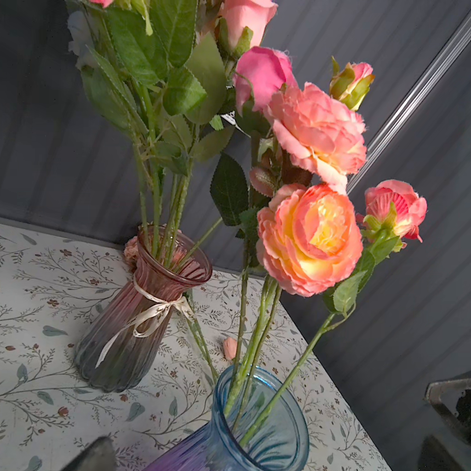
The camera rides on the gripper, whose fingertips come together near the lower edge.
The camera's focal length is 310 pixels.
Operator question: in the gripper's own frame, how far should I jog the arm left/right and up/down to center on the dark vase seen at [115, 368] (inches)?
The sideways and vertical offset from the gripper's axis to the dark vase seen at [115, 368] is 7.8 inches to the left and 7.8 inches down.
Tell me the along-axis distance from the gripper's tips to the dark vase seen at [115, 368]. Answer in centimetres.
25.6 centimetres along the approach axis.
